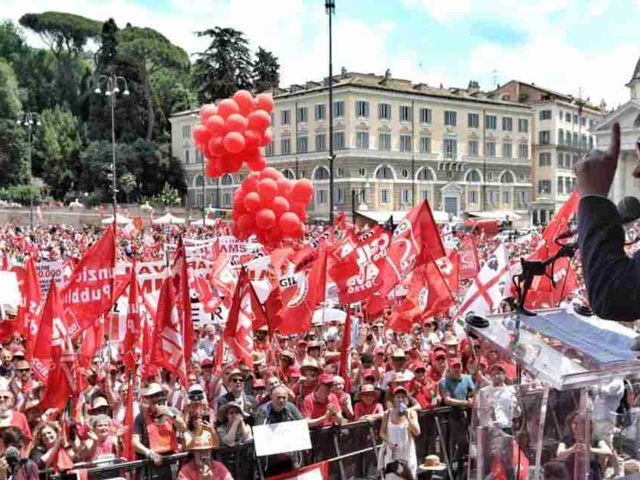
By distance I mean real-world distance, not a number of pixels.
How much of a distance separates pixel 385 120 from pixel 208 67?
1710 cm

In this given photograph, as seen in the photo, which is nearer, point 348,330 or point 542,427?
point 542,427

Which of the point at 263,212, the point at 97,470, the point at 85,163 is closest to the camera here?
the point at 97,470

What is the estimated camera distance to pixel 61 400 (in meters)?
8.62

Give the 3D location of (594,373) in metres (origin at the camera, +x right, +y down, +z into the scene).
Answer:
(0.83, 0.41, 2.58)

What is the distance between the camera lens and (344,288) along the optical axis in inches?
524

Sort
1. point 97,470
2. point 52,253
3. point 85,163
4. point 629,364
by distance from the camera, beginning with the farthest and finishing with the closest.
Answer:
point 85,163, point 52,253, point 97,470, point 629,364

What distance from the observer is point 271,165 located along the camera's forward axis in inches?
3117

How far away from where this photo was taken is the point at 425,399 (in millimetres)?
9188

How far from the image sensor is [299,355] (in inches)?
485

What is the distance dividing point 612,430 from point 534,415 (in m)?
0.34

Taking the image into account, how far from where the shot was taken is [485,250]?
93.6 feet

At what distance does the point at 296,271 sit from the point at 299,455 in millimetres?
6387

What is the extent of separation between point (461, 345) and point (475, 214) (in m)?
68.5

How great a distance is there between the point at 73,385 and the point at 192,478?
236cm

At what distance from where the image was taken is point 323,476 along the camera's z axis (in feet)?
25.7

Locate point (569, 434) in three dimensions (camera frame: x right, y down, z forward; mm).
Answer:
(936, 731, 3205)

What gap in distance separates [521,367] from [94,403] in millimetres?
6373

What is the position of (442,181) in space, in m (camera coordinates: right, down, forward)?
(11.26, -5.36, 78.83)

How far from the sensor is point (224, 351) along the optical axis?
39.4 ft

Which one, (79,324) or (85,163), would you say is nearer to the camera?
(79,324)

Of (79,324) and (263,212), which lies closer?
(79,324)

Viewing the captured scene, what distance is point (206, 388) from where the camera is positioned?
10.4m
